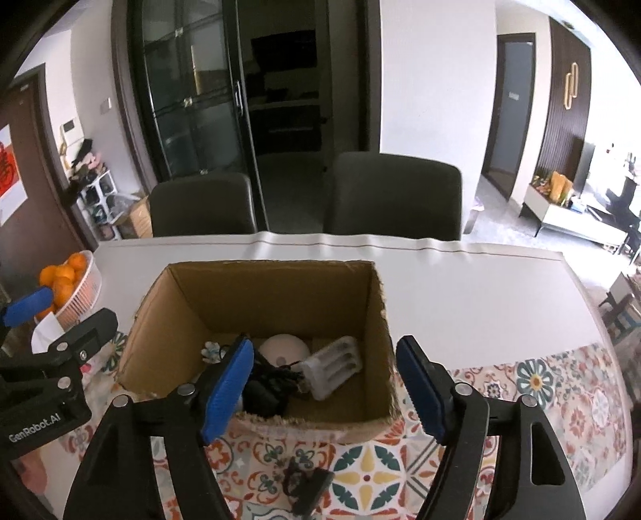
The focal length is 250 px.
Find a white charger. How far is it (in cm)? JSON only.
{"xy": [335, 370], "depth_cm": 26.9}
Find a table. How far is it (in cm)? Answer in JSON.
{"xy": [461, 288], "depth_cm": 40.3}
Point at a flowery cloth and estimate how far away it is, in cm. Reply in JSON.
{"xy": [373, 476], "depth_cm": 21.0}
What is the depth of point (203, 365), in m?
0.31
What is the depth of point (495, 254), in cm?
46.5
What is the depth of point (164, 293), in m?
0.24
